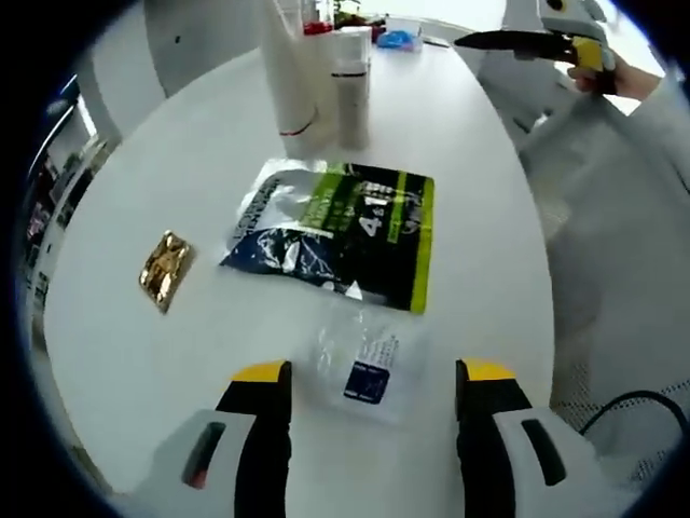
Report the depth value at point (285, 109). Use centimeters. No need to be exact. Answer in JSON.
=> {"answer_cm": 14}
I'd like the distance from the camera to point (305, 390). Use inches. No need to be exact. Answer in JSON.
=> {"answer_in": 5}
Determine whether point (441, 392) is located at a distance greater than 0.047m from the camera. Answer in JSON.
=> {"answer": true}
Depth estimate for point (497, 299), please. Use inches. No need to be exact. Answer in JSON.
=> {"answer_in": 6}
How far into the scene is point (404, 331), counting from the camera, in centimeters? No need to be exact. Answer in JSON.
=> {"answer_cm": 13}
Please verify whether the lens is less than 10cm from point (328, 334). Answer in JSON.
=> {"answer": false}
